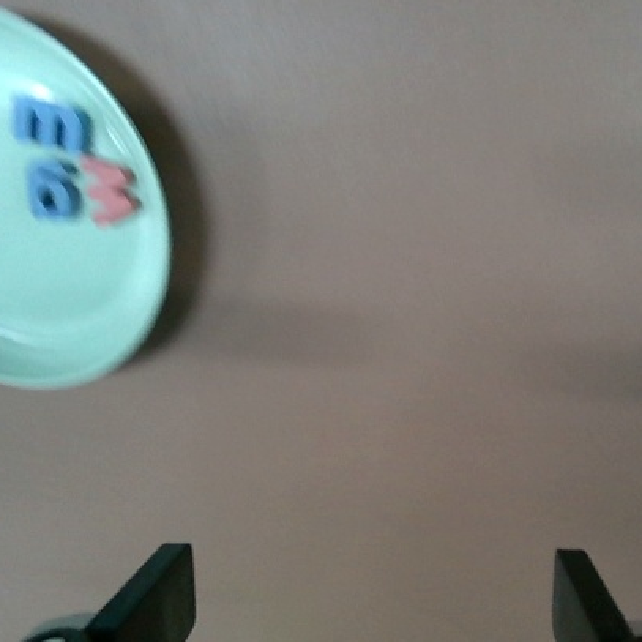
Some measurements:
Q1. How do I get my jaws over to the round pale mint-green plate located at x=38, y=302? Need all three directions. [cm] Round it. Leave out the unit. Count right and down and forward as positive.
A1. [-21, -7, 20]

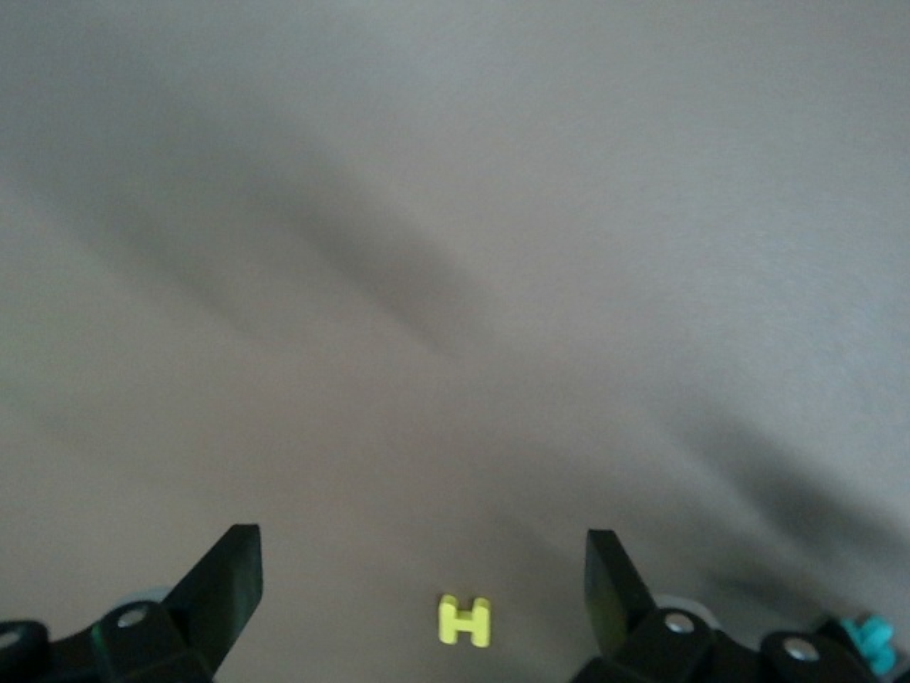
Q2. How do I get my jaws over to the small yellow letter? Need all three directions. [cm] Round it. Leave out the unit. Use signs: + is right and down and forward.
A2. [2, 12, 16]

